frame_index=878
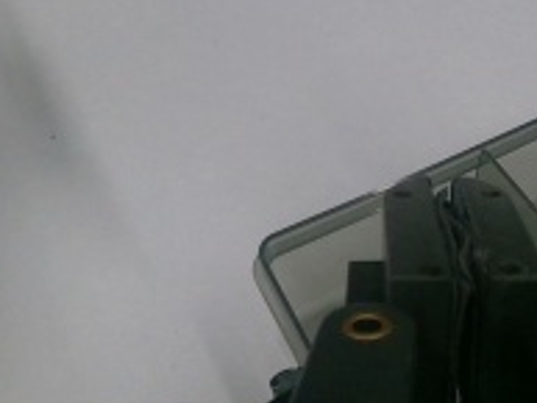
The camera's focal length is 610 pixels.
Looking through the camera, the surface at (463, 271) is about 82 millimetres away.
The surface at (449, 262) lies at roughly 81 millimetres from the camera.
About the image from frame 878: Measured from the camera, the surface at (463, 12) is 248 millimetres away.
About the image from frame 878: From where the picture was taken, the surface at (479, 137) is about 207 millimetres away.
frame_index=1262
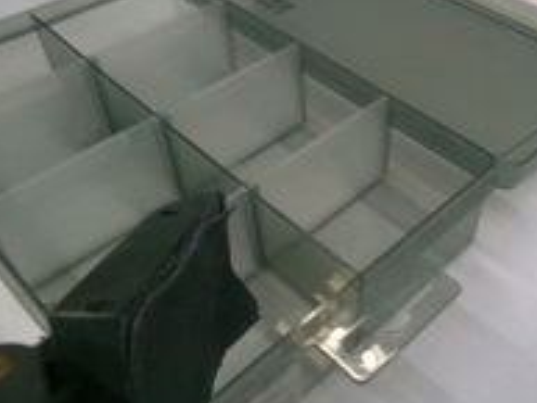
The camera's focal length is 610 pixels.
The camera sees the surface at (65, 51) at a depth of 259 millimetres.
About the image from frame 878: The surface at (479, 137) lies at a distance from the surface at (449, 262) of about 140 millimetres.
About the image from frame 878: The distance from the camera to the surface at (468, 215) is 90 millimetres.
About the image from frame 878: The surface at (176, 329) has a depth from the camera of 181 millimetres.
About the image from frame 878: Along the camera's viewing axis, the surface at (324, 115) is 222 millimetres out.
